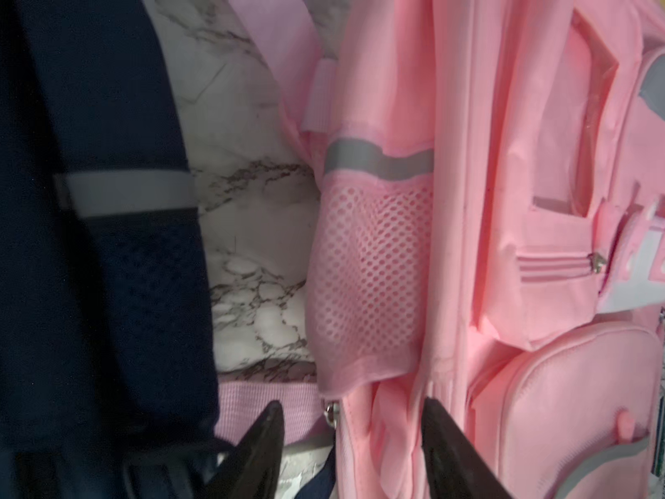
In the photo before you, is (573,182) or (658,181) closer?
(573,182)

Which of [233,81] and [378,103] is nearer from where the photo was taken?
[378,103]

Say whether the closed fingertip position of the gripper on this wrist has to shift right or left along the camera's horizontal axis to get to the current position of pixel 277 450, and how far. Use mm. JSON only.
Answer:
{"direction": "left", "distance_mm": 20}

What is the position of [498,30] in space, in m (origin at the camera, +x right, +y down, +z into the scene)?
(0.057, -0.070, 0.093)

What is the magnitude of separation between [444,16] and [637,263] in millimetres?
194

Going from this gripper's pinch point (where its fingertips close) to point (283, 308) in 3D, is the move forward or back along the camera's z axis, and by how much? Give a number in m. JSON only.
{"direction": "forward", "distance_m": 0.045}

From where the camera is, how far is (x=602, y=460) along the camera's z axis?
0.178 meters

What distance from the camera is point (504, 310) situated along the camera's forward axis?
0.112 meters

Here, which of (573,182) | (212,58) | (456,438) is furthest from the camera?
(573,182)

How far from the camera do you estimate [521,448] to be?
13.4cm

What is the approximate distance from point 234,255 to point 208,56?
0.077 m

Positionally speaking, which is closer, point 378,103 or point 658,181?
point 378,103

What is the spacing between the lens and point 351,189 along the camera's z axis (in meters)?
0.089

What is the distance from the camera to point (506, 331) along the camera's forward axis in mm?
116

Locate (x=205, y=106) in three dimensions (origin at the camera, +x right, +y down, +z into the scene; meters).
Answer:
(-0.051, -0.055, 0.116)

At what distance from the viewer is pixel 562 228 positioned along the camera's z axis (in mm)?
125

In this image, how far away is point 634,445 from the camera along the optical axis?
195mm

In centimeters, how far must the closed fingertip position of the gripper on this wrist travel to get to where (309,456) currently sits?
7.8

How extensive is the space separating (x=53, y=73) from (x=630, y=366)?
12.58 inches

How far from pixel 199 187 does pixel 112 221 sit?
0.043 meters

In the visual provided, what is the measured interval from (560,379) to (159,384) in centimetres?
18.6

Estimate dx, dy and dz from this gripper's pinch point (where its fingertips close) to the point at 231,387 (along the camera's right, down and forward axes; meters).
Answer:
(-0.051, 0.009, 0.035)

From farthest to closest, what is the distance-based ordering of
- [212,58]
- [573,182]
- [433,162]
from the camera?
1. [573,182]
2. [212,58]
3. [433,162]

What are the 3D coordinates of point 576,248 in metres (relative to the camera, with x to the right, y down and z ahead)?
(0.121, -0.001, 0.132)

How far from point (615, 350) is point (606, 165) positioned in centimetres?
11.0

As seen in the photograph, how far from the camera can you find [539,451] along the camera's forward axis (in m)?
0.144

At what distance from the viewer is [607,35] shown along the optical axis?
12.7cm
